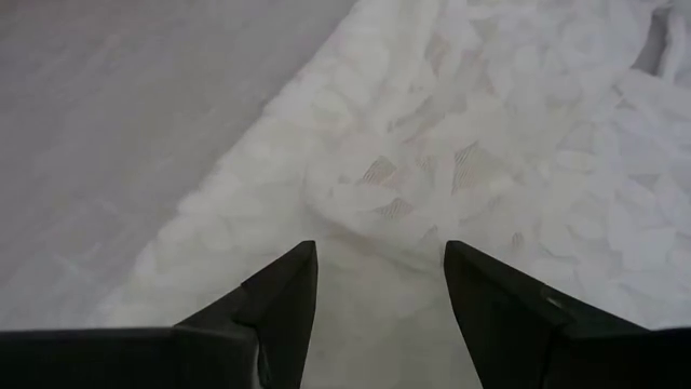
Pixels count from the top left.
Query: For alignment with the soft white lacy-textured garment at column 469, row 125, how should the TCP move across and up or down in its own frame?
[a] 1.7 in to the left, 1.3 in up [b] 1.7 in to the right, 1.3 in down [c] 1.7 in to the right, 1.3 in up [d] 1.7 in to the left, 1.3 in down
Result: c
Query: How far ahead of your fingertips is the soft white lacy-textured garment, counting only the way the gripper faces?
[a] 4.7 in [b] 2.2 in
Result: b
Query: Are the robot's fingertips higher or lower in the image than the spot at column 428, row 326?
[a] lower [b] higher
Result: b
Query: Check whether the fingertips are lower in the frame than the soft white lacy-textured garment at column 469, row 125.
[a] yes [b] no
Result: a
